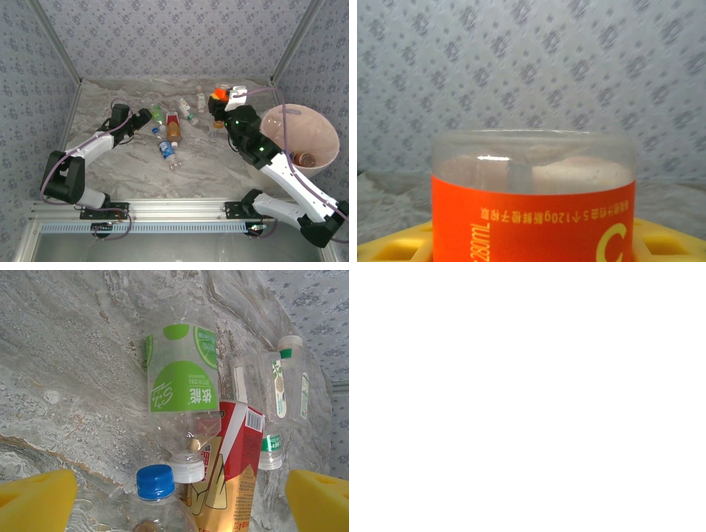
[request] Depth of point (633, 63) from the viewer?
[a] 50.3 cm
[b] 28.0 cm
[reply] [a] 50.3 cm
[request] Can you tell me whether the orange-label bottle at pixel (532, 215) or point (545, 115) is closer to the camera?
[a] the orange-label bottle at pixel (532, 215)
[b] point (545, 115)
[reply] [a] the orange-label bottle at pixel (532, 215)
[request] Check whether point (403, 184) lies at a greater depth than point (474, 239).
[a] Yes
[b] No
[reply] [a] Yes
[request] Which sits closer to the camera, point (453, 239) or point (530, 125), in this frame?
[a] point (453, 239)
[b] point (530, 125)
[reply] [a] point (453, 239)
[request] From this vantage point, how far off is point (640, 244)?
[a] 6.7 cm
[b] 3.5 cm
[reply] [a] 6.7 cm
